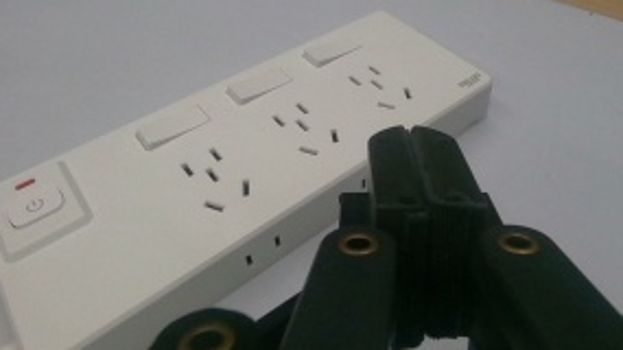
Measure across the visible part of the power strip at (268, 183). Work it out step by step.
Actual size ≈ 21.2 cm
Opposite edges: (5, 304), (490, 83)
Size in pixels = √((490 - 5)² + (304 - 83)²) = 533 px
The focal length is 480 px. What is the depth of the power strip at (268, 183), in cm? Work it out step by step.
Depth = focal length · actual size / size in pixels = 480 · 21.2 / 533 = 19.1 cm
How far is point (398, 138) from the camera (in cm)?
10.2
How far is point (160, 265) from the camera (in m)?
0.163
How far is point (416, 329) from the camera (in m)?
0.079
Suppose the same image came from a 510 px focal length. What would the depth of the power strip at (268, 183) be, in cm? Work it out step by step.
Depth = focal length · actual size / size in pixels = 510 · 21.2 / 533 = 20.3 cm
